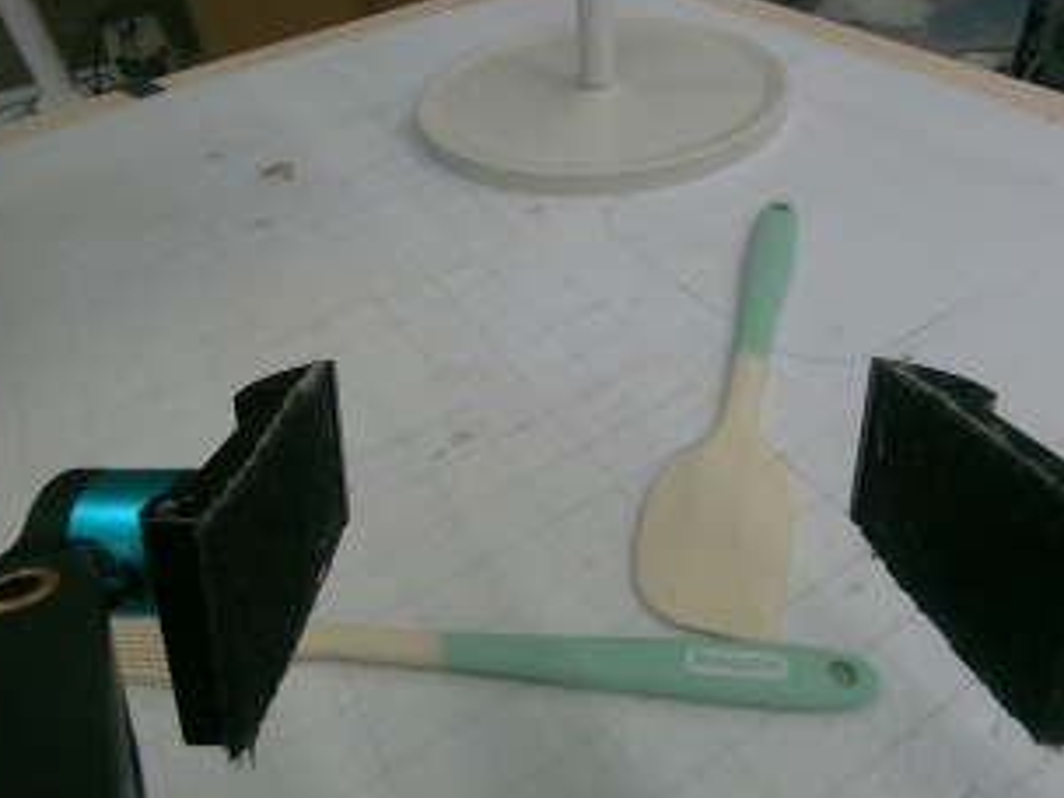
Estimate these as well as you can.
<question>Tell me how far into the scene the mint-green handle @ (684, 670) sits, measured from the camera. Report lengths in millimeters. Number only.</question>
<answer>182</answer>
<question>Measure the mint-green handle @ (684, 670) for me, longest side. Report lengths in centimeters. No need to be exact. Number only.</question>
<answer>10</answer>
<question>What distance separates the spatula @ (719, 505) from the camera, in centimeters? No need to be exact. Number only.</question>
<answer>22</answer>
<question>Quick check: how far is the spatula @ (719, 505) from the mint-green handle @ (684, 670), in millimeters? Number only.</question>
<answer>55</answer>
